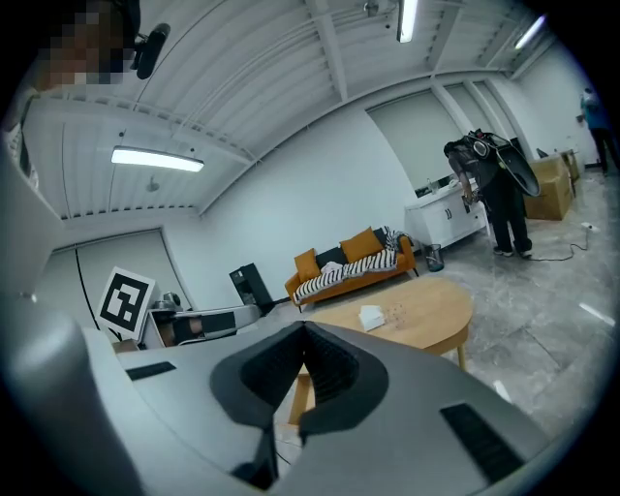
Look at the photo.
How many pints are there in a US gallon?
There are 8 US pints in a US gallon.
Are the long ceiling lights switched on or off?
Switched on
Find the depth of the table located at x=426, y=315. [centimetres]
Somewhere near 49 centimetres.
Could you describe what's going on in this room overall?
This is a wide, fisheye view over a gripper into a bright room with white walls, a grey floor and a ribbed ceiling. A sofa with cushions and a striped throw sits behind a wooden table, and a person in dark clothes wearing gear on their back stands by a white cabinet. Another person is partly visible at the far right, and part of someone's blurred head shows at the upper left.
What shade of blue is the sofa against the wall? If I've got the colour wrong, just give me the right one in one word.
Orange
